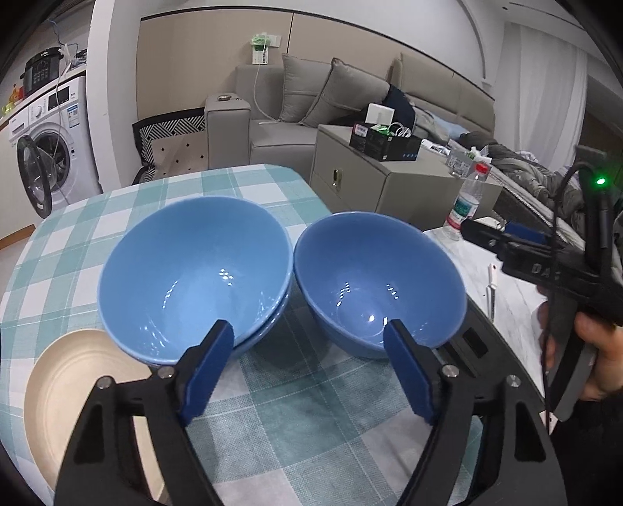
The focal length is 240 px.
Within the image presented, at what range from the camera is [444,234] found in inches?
23.62

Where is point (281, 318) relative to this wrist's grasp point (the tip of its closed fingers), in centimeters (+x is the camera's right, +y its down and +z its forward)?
(-3.0, 3.1, 12.2)

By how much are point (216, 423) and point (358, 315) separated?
0.180m

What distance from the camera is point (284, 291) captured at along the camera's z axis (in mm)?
151

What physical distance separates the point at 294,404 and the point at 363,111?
1.391 m

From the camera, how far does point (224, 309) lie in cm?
22.3

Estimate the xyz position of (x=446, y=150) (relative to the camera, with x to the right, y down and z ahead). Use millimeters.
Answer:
(602, -474, 848)

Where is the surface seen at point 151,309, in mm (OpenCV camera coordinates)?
(-151, 48, 188)

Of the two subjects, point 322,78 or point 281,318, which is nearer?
point 281,318

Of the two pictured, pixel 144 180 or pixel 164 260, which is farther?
pixel 144 180

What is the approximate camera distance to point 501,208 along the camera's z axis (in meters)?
1.073

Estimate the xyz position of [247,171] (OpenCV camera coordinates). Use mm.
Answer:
(-143, -199, 504)

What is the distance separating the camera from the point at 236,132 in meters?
0.845

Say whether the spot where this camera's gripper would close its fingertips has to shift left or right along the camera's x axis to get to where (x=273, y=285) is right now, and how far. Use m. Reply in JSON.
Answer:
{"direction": "left", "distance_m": 0.030}

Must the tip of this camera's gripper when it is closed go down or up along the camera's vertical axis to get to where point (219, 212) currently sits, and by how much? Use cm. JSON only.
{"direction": "up", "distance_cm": 8.2}

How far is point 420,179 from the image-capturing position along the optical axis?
552 millimetres

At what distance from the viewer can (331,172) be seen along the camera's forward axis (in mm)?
770

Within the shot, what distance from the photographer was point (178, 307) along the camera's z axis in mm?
211

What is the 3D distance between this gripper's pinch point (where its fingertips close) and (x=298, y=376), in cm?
10.9

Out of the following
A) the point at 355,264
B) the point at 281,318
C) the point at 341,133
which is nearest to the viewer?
the point at 281,318

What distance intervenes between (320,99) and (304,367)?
1.329 m

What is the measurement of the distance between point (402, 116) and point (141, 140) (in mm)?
1685

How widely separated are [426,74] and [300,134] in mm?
1512

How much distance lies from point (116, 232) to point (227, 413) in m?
0.344

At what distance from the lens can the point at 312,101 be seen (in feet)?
4.020

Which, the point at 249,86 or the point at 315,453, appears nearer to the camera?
the point at 315,453

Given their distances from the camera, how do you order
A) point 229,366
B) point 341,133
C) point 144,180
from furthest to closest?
point 144,180, point 341,133, point 229,366
